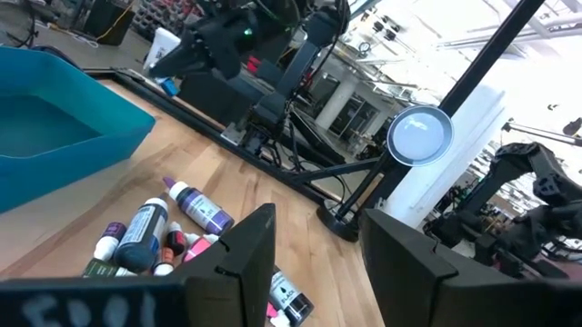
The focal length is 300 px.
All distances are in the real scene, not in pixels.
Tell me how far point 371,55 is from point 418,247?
14.103 ft

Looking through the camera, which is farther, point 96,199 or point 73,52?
point 73,52

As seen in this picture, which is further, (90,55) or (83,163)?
(90,55)

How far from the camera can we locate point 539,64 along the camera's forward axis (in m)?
3.182

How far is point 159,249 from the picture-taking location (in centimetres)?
28.1

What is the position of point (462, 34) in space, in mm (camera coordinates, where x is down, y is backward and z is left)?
(-1679, -3716, -2154)

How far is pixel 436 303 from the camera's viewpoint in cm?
6.0

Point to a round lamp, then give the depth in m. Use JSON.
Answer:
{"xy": [418, 137], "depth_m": 0.620}

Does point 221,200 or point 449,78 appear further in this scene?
point 449,78

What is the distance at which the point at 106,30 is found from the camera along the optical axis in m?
3.079

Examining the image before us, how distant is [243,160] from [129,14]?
3.447 m

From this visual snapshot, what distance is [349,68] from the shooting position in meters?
3.687

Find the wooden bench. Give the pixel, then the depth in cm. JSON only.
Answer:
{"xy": [272, 185], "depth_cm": 63.8}

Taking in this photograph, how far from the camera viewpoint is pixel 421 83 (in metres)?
3.962

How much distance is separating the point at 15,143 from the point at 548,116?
4.365m

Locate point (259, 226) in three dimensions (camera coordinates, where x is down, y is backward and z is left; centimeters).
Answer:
(1.7, -8.4, 1.0)

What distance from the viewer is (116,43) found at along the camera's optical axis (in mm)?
3242

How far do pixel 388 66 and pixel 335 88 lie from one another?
3.264 ft

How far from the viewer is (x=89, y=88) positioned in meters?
0.442

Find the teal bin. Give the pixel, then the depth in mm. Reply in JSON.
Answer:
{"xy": [63, 127], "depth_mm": 421}
